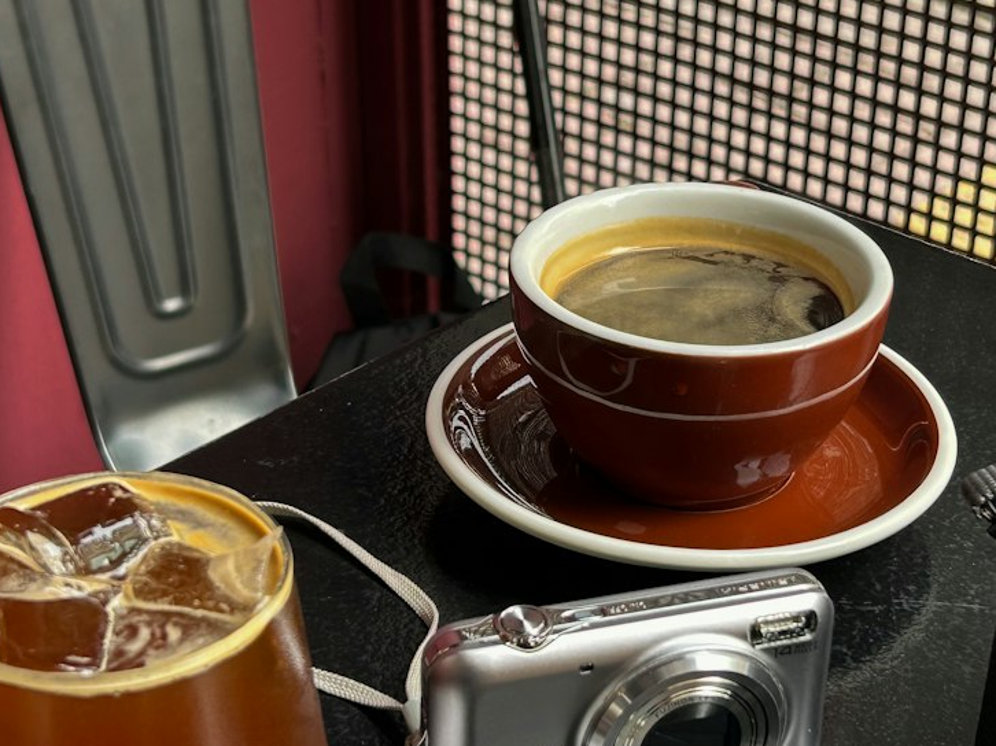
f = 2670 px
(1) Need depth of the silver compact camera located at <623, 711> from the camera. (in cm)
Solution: Roughly 59.6 cm
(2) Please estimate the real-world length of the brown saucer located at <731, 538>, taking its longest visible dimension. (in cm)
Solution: Roughly 13.5 cm
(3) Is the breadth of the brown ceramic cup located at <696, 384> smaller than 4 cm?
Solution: No
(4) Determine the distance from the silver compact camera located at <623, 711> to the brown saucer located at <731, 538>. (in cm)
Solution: Roughly 10.3 cm
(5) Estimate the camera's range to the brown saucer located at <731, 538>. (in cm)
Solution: Roughly 69.0 cm
